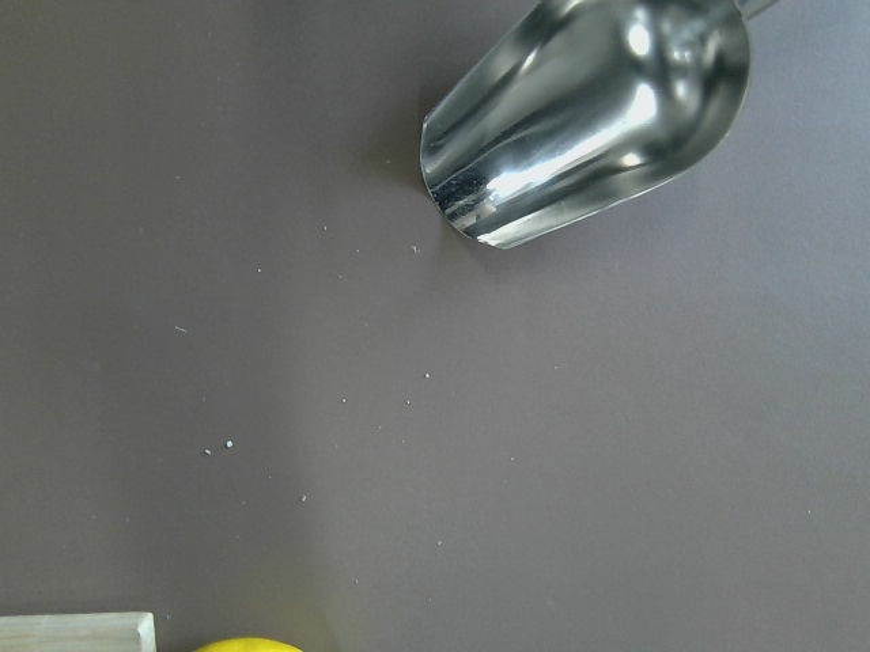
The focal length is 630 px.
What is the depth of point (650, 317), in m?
0.32
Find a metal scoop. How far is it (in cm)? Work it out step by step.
Pixel: (598, 116)
Edges: (422, 168), (747, 32)
Size in the image = sqrt((747 - 422)**2 + (168 - 32)**2) = 352 px
Actual size ~ 14.9 cm
Distance from the camera = focal length * actual size / size in the image = 630 * 14.9 / 352 = 26.7 cm
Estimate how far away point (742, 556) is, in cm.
33.7
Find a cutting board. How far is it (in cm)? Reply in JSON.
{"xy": [75, 632], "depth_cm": 30.5}
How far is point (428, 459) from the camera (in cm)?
31.8
